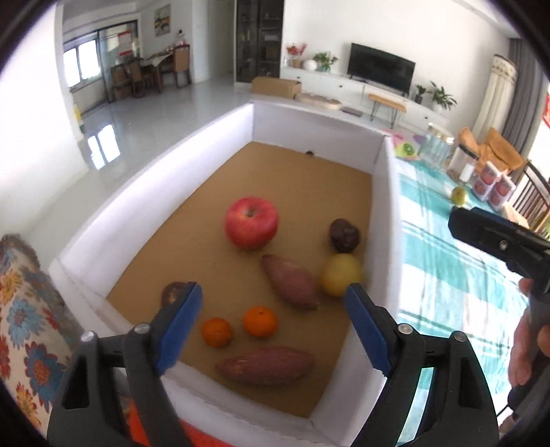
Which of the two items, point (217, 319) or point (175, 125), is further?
point (175, 125)

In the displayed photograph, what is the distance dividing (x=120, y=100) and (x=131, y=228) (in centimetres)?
493.2

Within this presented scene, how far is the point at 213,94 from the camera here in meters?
2.595

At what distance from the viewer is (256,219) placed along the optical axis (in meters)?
0.240

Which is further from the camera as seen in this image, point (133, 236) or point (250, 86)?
point (250, 86)

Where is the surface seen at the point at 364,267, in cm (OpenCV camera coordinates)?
(11.8, 5.1, 25.2)

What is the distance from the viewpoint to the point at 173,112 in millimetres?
2139

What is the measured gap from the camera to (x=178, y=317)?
7.7 cm

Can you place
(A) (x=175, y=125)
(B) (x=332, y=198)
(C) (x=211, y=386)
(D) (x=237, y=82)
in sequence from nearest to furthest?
1. (C) (x=211, y=386)
2. (B) (x=332, y=198)
3. (A) (x=175, y=125)
4. (D) (x=237, y=82)

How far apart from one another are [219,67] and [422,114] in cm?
381.1

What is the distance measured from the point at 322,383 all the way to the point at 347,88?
293.7 cm

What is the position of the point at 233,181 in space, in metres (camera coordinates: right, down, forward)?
(-0.068, -0.081, 0.360)

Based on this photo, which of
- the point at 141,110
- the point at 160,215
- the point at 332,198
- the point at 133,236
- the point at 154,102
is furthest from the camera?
the point at 154,102

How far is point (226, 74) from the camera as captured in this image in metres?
3.606

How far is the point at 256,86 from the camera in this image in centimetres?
241.6

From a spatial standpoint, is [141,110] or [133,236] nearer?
[133,236]

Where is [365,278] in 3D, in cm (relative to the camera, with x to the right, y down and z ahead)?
(10.8, 6.0, 22.7)

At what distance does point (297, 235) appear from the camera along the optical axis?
0.291m

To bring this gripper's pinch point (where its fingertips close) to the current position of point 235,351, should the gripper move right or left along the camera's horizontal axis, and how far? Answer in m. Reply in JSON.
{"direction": "left", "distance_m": 0.038}

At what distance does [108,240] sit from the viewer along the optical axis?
19.3cm

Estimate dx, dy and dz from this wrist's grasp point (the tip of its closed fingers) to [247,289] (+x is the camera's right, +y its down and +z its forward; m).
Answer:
(-0.029, 0.036, 0.105)

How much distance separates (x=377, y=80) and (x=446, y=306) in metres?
2.899

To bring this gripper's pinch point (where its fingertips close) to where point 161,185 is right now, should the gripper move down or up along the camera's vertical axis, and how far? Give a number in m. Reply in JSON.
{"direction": "up", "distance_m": 0.092}

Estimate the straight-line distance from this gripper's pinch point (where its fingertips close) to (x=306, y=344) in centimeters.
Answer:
11.5

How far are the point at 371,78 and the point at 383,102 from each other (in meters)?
0.475

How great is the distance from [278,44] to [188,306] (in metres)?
3.311

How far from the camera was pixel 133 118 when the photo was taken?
7.012 ft
